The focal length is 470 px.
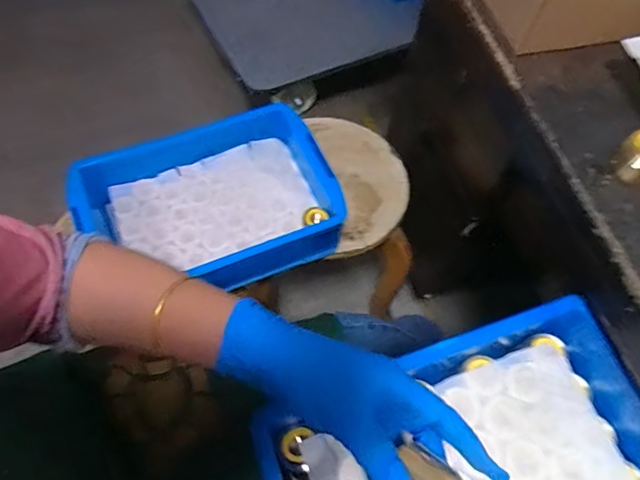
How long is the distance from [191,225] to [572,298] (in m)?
0.51

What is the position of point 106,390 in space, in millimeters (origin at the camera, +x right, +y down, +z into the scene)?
(-215, 151, 476)

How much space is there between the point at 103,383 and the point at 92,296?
0.579 feet

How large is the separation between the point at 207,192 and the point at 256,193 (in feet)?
0.24

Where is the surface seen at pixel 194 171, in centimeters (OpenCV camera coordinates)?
(-20.1, -11.0, 75.8)

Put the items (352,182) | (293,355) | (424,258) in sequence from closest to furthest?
(293,355) < (352,182) < (424,258)

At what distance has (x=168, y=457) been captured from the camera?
0.46 metres

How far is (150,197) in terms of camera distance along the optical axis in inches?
28.84

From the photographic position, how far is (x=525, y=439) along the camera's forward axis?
1.479 ft

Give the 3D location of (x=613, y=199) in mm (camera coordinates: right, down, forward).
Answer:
(266, -37, 430)

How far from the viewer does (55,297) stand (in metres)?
0.34

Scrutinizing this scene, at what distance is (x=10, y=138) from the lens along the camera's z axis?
1.50 metres

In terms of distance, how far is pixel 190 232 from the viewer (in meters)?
0.71

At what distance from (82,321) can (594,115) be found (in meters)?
0.50

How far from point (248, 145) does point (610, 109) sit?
50.1cm

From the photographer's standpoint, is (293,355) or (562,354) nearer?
(293,355)

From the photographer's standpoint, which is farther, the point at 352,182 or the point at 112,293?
the point at 352,182

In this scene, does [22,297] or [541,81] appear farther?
[541,81]

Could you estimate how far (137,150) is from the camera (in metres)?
0.68

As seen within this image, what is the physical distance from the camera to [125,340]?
1.144 ft

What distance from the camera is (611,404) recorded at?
1.542ft

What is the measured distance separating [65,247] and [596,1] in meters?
0.54

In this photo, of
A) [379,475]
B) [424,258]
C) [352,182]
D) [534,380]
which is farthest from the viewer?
[424,258]
